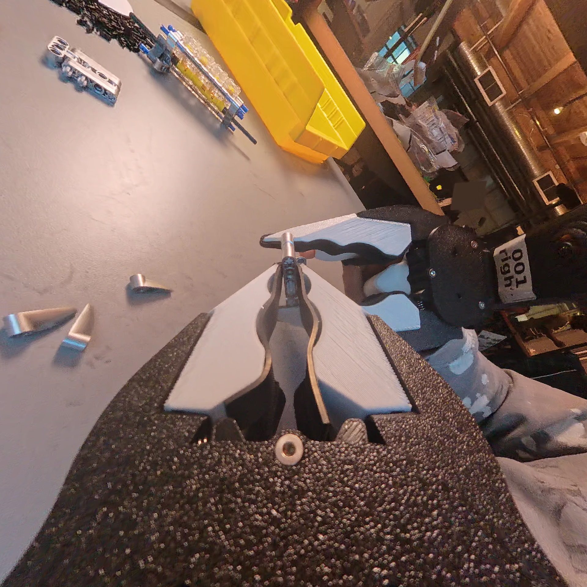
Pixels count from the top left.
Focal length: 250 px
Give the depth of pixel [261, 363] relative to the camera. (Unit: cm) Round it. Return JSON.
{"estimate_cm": 8}
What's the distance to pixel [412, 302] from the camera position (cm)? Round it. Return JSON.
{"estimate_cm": 16}
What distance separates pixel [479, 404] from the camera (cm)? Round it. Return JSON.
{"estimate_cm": 30}
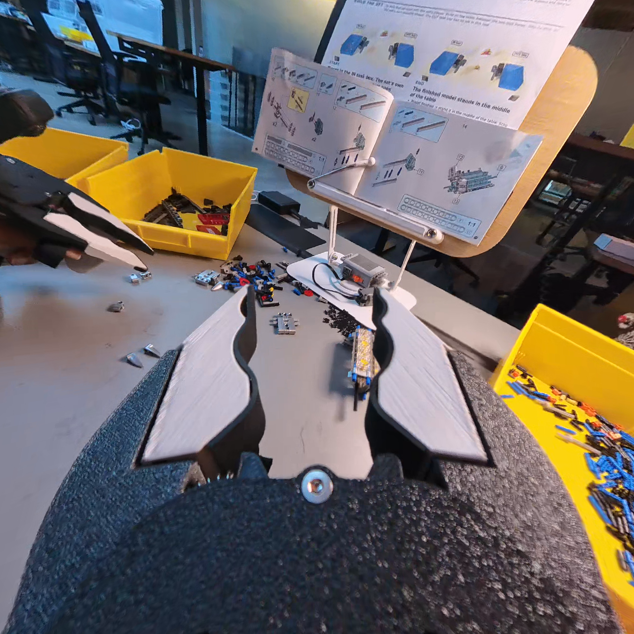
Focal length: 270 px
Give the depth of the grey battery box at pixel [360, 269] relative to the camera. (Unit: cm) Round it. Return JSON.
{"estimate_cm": 48}
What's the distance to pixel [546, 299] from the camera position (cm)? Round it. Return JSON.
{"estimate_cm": 144}
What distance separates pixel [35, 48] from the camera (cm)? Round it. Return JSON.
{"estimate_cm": 378}
